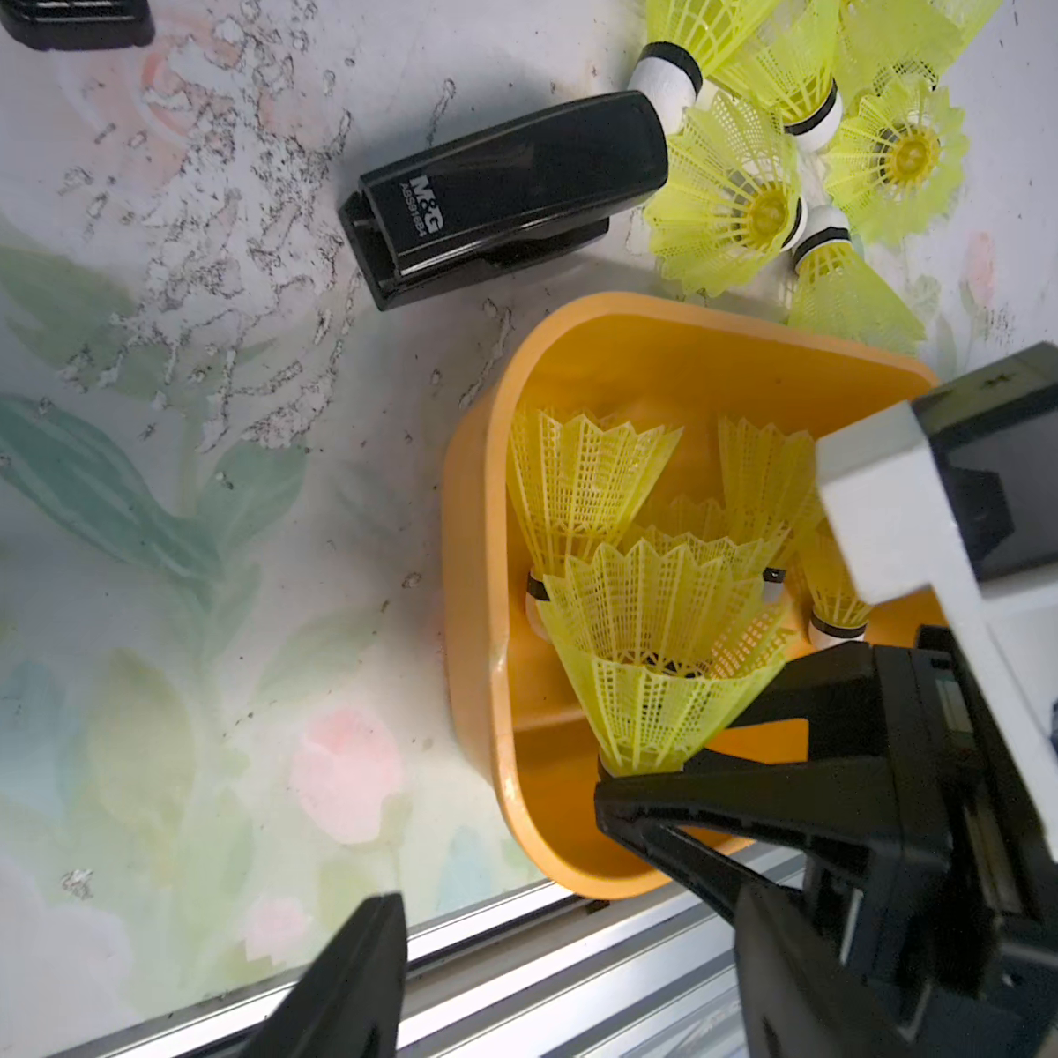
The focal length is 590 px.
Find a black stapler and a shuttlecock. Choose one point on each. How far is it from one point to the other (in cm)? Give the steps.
Black stapler: pixel (510, 196), depth: about 17.5 cm
Shuttlecock: pixel (726, 211), depth: about 24.0 cm
Gap across the image: about 8.8 cm
Depth gap = 24.0 - 17.5 = 6.5 cm
Straight-line distance = sqrt(gap across the image^2 + depth gap^2) = sqrt(8.8^2 + 6.5^2) = 10.9 cm
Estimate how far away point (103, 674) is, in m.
0.161
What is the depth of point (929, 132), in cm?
30.4
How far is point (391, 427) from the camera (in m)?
0.198
